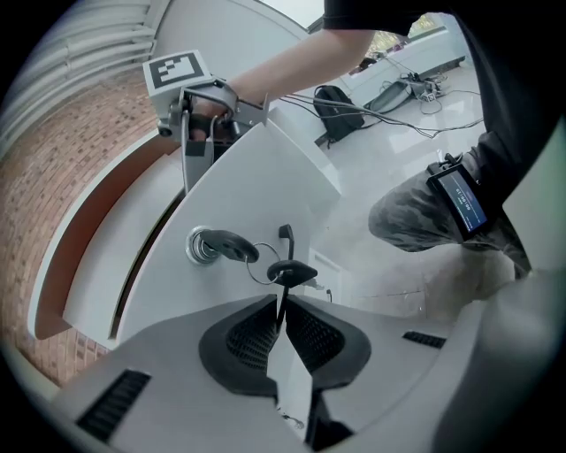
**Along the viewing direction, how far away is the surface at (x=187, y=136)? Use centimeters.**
Approx. 9.9 cm.

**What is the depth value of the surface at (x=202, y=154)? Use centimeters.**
Approx. 11.4 cm.

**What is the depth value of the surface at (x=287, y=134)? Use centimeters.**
Approx. 83.6 cm.

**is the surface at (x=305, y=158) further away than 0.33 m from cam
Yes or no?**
Yes.

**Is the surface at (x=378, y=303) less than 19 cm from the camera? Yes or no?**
No.

